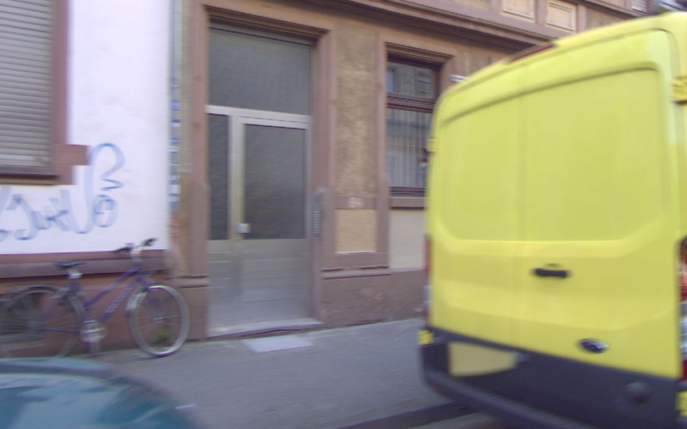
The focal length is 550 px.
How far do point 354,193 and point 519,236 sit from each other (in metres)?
3.95

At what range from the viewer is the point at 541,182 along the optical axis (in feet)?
9.77

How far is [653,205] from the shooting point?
250 cm

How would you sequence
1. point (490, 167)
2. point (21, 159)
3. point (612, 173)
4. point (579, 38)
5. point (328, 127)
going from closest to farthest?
point (612, 173)
point (579, 38)
point (490, 167)
point (21, 159)
point (328, 127)

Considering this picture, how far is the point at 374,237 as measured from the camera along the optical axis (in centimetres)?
711

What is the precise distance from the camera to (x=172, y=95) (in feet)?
18.7

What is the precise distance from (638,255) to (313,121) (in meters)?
4.68

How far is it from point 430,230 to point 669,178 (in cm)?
159

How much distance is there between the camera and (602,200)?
2.70 m

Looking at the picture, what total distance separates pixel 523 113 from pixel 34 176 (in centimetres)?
438

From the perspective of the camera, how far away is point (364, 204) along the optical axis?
6986 mm

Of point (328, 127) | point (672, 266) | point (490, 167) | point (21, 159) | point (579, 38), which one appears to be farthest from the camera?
point (328, 127)

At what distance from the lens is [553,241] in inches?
113

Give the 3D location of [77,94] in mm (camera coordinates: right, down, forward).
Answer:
(-2569, -1116, 5274)

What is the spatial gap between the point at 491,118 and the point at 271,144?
5.23m

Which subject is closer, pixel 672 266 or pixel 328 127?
pixel 672 266

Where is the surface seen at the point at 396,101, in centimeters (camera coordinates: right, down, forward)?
(73, -149, 749)

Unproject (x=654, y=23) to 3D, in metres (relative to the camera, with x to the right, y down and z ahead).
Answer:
(1.47, -0.87, 2.58)

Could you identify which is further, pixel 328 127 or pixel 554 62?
pixel 328 127

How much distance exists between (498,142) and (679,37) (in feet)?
3.41

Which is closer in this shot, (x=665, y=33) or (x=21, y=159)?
(x=665, y=33)

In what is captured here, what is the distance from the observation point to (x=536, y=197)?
3.00 metres

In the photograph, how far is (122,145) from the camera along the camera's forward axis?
18.1ft
